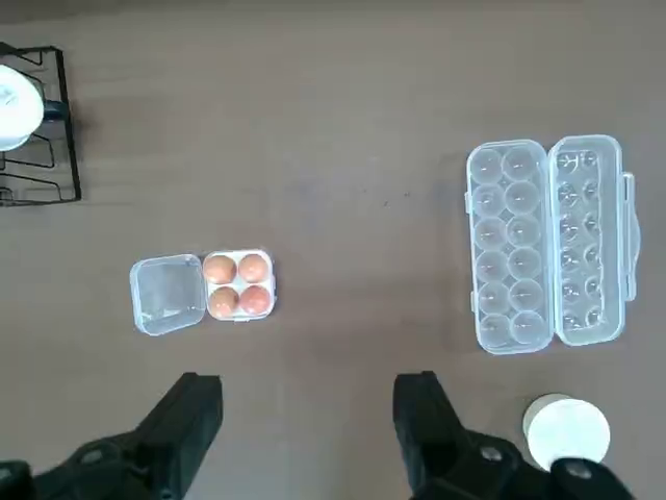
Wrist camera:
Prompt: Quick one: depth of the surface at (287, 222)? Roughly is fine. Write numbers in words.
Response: sixty-one centimetres

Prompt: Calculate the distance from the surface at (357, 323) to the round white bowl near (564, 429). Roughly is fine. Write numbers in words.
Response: thirty-five centimetres

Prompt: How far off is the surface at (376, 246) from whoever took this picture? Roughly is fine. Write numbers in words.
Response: sixty-one centimetres

